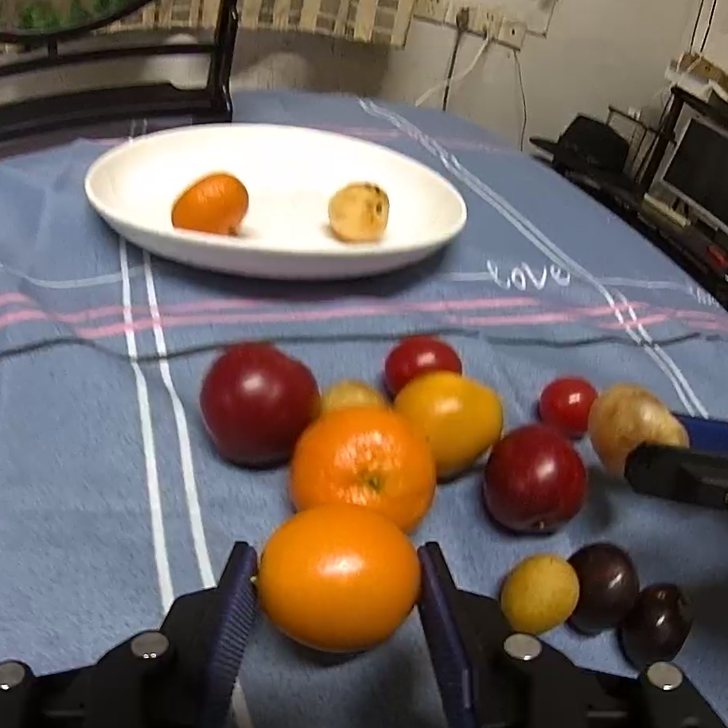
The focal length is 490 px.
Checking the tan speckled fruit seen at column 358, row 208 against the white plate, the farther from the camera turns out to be the white plate.
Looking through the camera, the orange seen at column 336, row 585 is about 10.0cm away.
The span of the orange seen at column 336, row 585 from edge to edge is 3.8cm.
